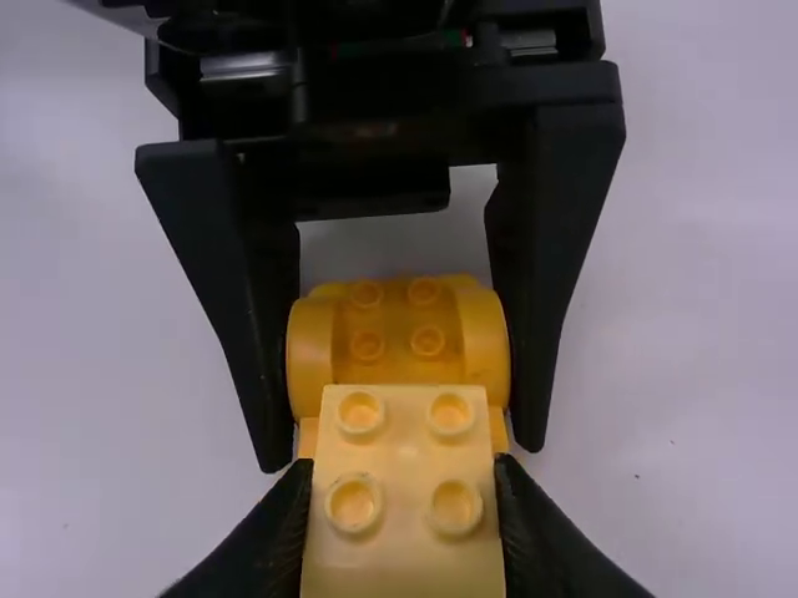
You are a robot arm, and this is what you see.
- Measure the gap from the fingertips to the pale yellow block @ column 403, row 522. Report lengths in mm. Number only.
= 14
